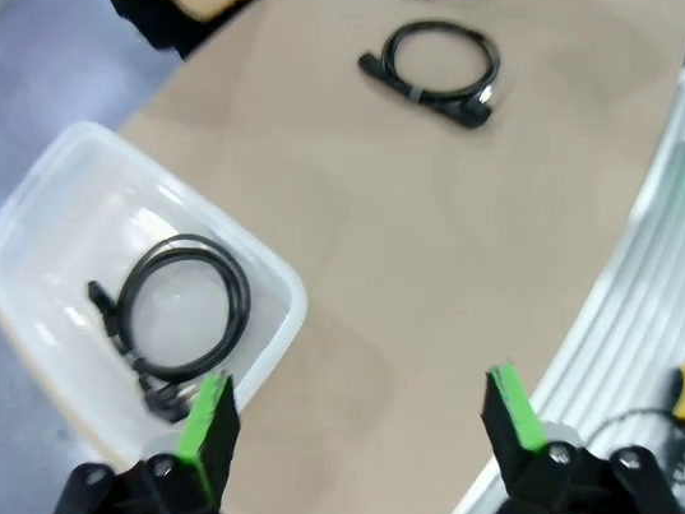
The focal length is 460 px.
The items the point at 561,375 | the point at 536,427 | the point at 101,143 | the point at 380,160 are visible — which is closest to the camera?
the point at 536,427

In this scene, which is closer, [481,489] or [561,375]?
[481,489]

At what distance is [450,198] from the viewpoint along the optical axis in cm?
50.1

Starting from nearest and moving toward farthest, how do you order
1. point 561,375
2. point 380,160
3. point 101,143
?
point 101,143 < point 380,160 < point 561,375

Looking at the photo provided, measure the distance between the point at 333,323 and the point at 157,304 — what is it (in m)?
0.190

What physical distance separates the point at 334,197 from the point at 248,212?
0.325 feet

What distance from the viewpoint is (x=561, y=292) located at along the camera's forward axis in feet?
1.509

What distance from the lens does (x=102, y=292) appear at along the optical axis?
43.9cm

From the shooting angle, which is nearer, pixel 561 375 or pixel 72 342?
pixel 72 342

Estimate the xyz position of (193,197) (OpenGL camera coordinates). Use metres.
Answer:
(-0.134, 0.053, -0.396)

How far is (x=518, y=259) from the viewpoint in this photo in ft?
1.557

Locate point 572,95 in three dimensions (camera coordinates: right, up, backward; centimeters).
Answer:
(30.5, 21.7, -53.8)

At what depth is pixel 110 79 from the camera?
174.2 centimetres

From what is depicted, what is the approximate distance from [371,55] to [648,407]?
0.629 meters

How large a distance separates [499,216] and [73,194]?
488mm

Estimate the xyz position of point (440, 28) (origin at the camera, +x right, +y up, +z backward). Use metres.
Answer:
(0.135, 0.319, -0.581)

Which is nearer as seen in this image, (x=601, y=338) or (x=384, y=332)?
(x=384, y=332)

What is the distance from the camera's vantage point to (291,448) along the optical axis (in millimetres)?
430

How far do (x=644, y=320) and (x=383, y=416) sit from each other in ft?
1.445

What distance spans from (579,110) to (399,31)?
26.3cm

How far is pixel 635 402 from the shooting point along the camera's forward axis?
54.9 centimetres

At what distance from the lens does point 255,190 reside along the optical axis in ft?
1.701

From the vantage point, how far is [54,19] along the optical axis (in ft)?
6.346
